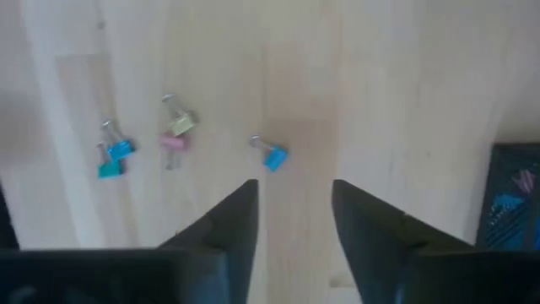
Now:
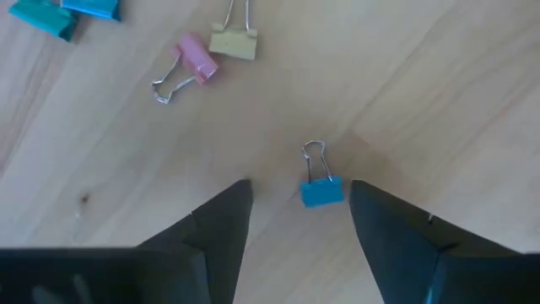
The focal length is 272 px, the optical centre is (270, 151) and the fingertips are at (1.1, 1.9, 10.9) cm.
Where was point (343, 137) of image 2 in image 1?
[263, 126]
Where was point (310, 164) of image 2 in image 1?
[261, 150]
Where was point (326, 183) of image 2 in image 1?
[273, 152]
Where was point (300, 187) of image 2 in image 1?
[264, 163]
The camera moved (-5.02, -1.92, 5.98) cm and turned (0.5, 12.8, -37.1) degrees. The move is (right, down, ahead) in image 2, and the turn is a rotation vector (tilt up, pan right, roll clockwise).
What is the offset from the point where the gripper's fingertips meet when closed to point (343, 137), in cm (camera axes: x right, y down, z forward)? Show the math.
Match in image 1: (263, 126)
Lens distortion: small
Corrected for the turn = (263, 126) rotated by (-0.5, -12.8, 37.1) degrees = (222, 109)
Shift in x = 222 - 343 = -121 px
Pixels from centre = 222 - 270 = -48 px
Depth = (focal length * move right - pixels from centre * move ahead) / shift = (272 * (-5.02) - (-48) * 5.98) / (-121) = (-1365.44 - (-287.04)) / (-121) = -1078.4 / (-121) = 8.9 cm
Right of the camera = (x - centre x) * depth / focal length = (343 - 270) * 8.9 / 272 = 2.4 cm
Down from the camera = (y - centre y) * depth / focal length = (137 - 151) * 8.9 / 272 = -0.5 cm
Offset = (right, down, depth) - fingertips = (2.4, -0.5, 8.9) - (1.1, 1.9, 10.9) = (1.3, -2.4, -2.0) cm
Between the fingers? no
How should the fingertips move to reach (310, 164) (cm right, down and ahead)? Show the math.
Match in image 1: (261, 150)
Lens distortion: small
Corrected for the turn = (261, 150) rotated by (-0.5, -12.8, 37.1) degrees = (205, 127)
Shift in x = 205 - 310 = -105 px
Pixels from centre = 205 - 270 = -65 px
Depth = (focal length * move right - pixels from centre * move ahead) / shift = (272 * (-5.02) - (-65) * 5.98) / (-105) = (-1365.44 - (-388.7)) / (-105) = -976.74 / (-105) = 9.3 cm
Right of the camera = (x - centre x) * depth / focal length = (310 - 270) * 9.3 / 272 = 1.4 cm
Down from the camera = (y - centre y) * depth / focal length = (164 - 151) * 9.3 / 272 = 0.4 cm
Offset = (right, down, depth) - fingertips = (1.4, 0.4, 9.3) - (1.1, 1.9, 10.9) = (0.3, -1.5, -1.6) cm
Between the fingers? no
